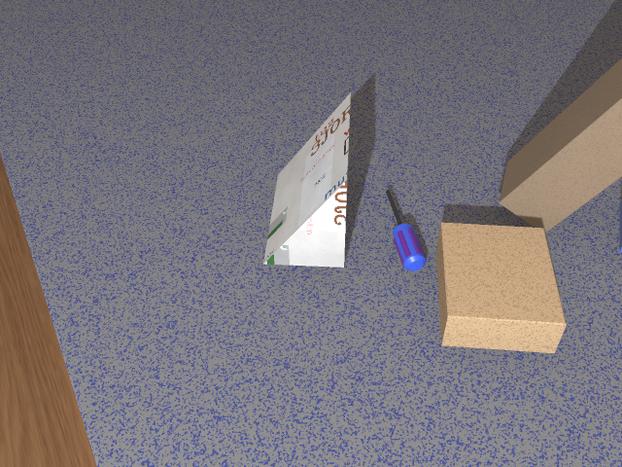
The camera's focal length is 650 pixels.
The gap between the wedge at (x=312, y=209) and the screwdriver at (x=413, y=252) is 0.04 meters.
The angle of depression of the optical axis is 44°.
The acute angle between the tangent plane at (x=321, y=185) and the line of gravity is 36°.
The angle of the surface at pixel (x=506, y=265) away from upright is 90°.
